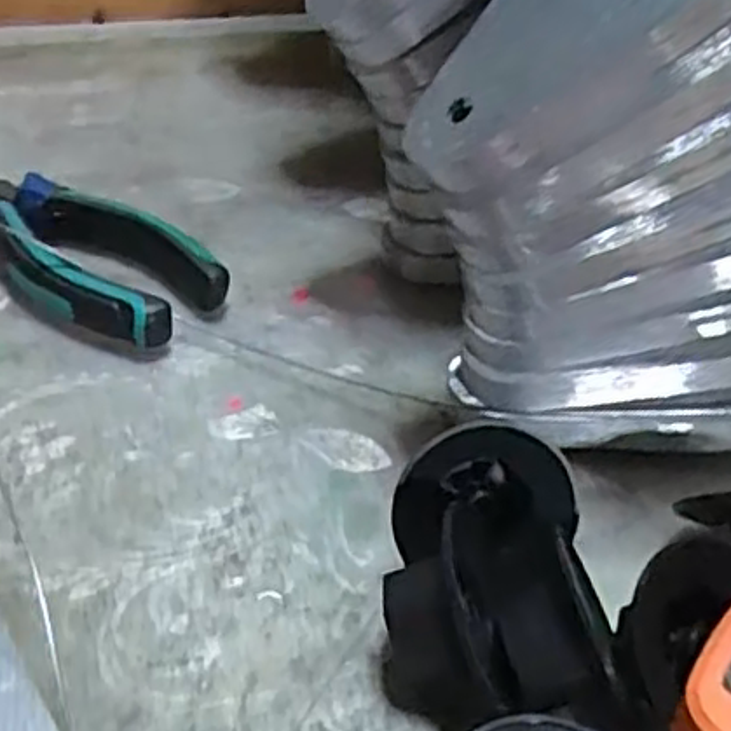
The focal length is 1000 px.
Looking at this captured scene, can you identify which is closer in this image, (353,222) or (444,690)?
(444,690)

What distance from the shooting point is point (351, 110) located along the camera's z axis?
1.546ft

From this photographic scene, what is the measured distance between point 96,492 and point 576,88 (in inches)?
6.66

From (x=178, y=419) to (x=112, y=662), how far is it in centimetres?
8.4

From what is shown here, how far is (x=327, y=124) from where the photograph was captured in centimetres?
45.4

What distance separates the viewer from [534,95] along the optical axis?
24.8 centimetres

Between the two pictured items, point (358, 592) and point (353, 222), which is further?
point (353, 222)

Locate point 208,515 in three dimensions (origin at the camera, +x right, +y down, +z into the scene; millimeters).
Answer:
(-44, 42, 282)

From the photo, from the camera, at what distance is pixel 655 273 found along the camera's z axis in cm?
27.7

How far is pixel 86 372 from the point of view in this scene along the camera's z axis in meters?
0.321

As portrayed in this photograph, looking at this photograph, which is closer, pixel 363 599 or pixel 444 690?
pixel 444 690

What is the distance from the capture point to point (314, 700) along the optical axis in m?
0.244

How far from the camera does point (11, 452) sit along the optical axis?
0.950 ft

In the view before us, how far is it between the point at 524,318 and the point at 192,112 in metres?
0.228

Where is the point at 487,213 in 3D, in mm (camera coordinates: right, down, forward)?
(32, -40, 259)

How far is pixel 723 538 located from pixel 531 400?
0.070 m

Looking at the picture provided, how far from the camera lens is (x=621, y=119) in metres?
0.243

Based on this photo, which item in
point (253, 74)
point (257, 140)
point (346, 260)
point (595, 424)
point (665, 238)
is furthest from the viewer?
point (253, 74)

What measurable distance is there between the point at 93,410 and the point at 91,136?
0.557 feet

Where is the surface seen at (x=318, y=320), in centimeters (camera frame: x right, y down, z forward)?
(-1.7, -1.6, 35.1)

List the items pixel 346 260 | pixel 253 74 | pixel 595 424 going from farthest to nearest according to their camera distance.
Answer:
pixel 253 74 → pixel 346 260 → pixel 595 424

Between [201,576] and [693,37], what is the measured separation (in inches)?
7.18

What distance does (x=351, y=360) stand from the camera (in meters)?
0.336
